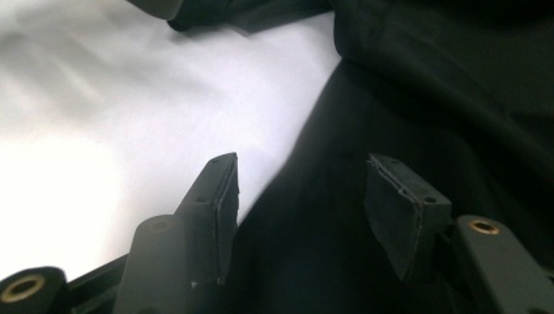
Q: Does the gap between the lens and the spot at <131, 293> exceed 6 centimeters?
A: no
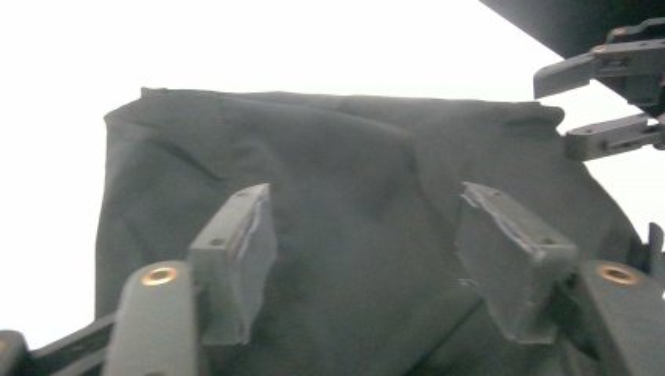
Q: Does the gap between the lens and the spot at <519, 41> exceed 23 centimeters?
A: yes
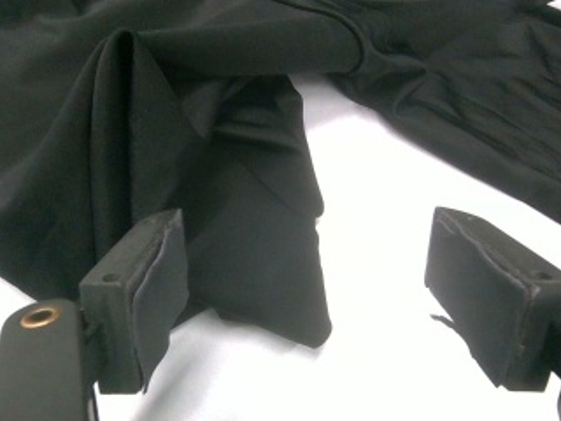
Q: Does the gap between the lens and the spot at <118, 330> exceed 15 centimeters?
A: no
